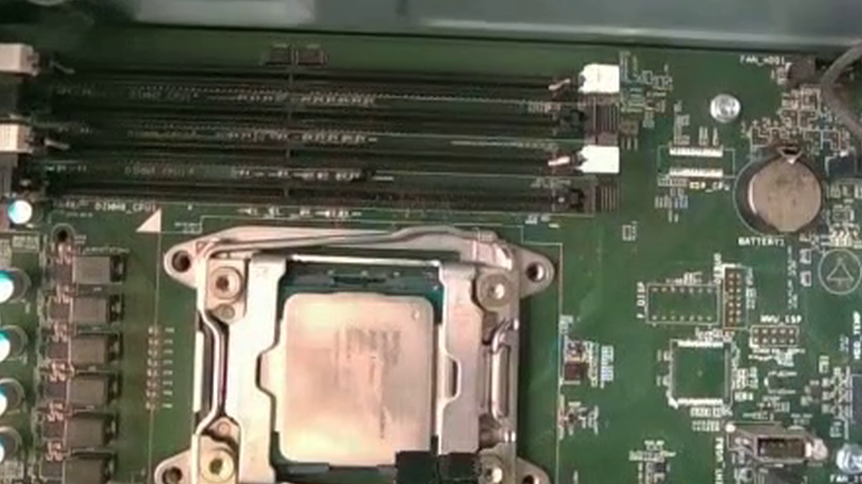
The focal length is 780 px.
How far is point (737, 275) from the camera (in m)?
0.21
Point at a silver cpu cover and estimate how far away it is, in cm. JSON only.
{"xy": [241, 365], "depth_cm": 19.8}
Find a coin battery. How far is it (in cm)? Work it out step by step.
Location: (780, 191)
Endpoints: (737, 193), (823, 193)
Span in pixels = 823 - 737 = 86 px
Actual span ~ 2.3 cm
Depth = focal length * actual span / span in pixels = 780 * 2.3 / 86 = 20.9 cm
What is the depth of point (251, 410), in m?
0.20
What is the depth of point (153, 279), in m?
0.20
